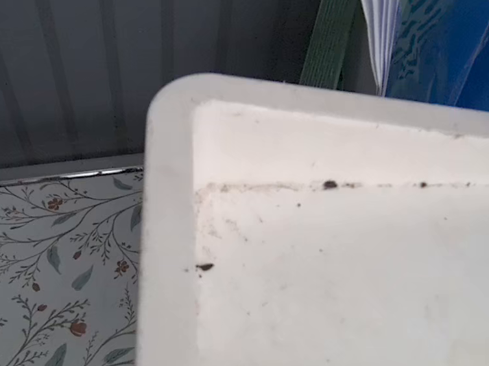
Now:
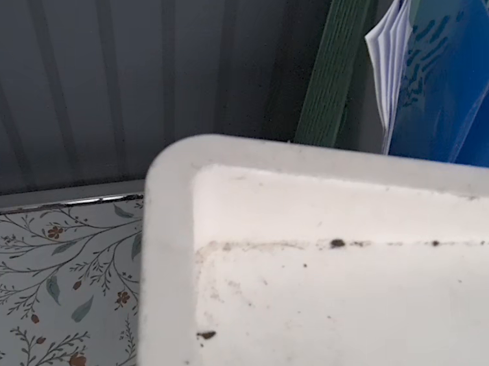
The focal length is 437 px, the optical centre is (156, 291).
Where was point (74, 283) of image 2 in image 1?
[74, 253]
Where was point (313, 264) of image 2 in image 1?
[307, 204]
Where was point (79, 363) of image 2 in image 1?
[79, 329]
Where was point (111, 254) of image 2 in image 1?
[111, 225]
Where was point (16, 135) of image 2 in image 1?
[16, 107]
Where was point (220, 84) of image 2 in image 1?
[218, 56]
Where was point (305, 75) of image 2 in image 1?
[303, 47]
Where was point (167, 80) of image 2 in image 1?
[166, 51]
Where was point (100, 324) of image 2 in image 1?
[100, 292]
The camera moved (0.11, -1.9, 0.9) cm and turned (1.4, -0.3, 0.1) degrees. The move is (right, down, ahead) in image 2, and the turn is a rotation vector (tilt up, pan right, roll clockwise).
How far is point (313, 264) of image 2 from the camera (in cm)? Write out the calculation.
Same point in image 1: (307, 204)
Lens distortion: small, but non-square pixels can throw off triangulation
Depth: about 14.9 cm
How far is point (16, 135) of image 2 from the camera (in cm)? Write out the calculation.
Same point in image 1: (16, 107)
Lens distortion: small, but non-square pixels can throw off triangulation
Depth: about 48.4 cm
